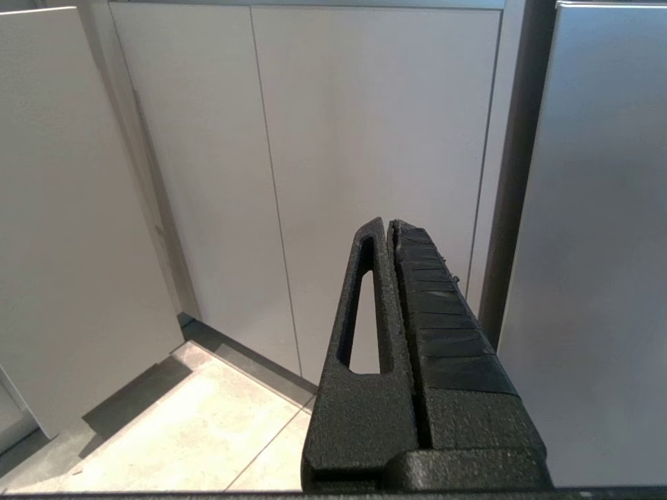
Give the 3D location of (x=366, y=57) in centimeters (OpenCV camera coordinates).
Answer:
(3.6, -20.8, 48.1)

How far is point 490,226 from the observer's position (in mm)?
468

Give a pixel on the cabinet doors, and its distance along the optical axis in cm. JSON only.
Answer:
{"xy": [367, 174], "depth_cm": 55.3}

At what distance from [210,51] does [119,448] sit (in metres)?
0.762

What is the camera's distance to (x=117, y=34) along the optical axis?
28.66 inches

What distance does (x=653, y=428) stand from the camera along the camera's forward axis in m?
0.389

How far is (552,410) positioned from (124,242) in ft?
2.397

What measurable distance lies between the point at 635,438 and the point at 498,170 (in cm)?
29.0

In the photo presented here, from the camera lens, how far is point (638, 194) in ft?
1.016

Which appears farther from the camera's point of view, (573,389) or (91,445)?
(91,445)

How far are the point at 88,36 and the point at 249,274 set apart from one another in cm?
46.0

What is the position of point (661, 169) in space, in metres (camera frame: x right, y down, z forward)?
(0.226, -0.055, 0.294)

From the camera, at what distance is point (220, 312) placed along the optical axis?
37.92 inches

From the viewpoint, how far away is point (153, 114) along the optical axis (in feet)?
2.531

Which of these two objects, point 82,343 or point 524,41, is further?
point 82,343

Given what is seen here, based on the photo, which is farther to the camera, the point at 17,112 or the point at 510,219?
the point at 17,112

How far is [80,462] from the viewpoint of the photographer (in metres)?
0.869

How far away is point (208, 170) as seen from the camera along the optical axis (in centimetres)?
75.1
